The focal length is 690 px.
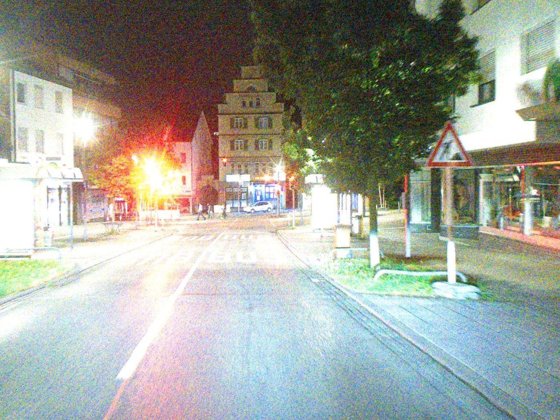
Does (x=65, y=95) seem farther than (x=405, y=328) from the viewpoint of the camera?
Yes

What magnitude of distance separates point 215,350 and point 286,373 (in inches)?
50.8

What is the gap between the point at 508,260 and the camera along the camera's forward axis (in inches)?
676

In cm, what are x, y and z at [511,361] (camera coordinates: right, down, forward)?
(224, 140, 681)

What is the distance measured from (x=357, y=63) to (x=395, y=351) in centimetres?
723

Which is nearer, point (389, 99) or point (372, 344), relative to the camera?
point (372, 344)

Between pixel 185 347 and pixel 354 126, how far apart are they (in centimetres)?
792

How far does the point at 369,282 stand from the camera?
42.2 feet

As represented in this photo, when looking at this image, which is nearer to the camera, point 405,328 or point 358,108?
point 405,328

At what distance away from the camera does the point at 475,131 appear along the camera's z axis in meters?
23.3

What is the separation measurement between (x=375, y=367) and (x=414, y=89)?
7827 millimetres

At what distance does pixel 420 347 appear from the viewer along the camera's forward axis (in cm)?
775

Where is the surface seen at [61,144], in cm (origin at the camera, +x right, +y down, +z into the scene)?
(-1611, -462, 4980)

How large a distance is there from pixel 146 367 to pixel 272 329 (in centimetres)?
227

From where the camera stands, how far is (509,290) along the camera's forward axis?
1151cm

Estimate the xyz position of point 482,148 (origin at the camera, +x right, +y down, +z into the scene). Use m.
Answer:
(5.52, -1.60, 19.05)

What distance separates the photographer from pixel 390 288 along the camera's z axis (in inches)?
479

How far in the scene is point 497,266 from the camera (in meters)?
15.4

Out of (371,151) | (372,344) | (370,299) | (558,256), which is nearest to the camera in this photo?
(372,344)

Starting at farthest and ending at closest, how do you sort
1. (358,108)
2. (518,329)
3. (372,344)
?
(358,108) → (518,329) → (372,344)

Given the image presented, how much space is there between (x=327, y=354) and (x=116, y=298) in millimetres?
5778

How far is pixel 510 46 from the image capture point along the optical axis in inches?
792

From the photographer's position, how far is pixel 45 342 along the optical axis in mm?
7998
